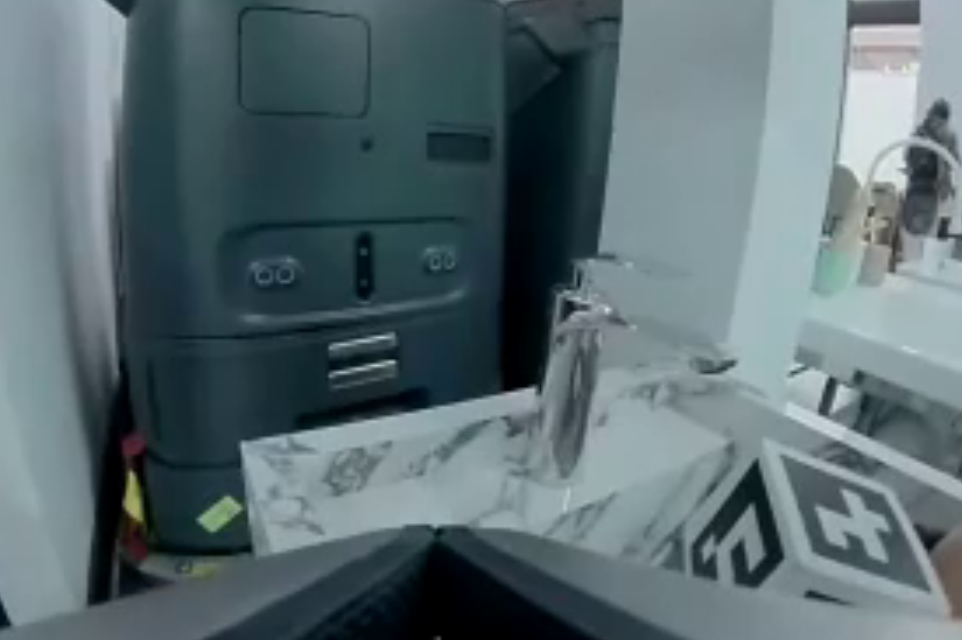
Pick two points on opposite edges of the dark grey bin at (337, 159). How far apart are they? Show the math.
True size ≈ 52.8 cm
Edge pixels: (117, 197), (505, 197)
Apparent size = 505 - 117 = 388 px
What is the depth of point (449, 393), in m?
0.812
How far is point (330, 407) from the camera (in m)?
0.697
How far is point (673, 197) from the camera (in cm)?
64.0
